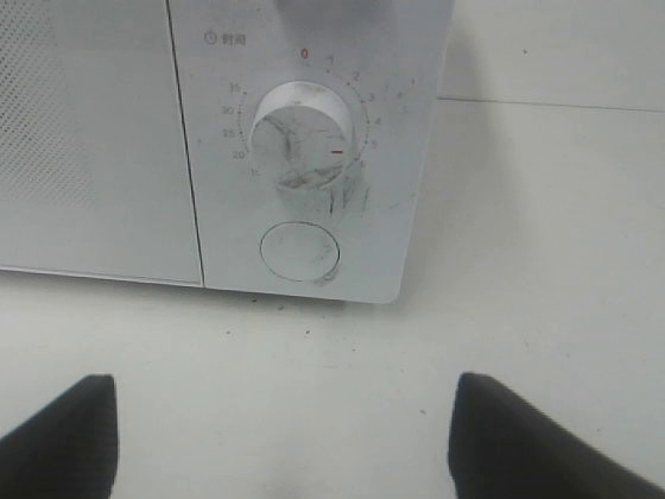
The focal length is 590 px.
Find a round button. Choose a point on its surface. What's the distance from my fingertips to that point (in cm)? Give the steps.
Where the fingertips would meet: at (286, 416), depth ≈ 12.0 cm
Round button: at (299, 252), depth ≈ 26.4 cm
Ahead = object depth − fingertip depth = 26.4 − 12.0 = 14.4 cm
Right of the fingertips ≈ 0.6 cm
Down from the fingertips ≈ -3.6 cm
Total distance = √(ahead² + right² + down²) = √(14.4² + 0.6² + (-3.6)²) = 14.9 cm
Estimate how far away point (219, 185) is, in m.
0.24
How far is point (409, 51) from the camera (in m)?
0.20
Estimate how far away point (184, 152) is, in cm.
23.6
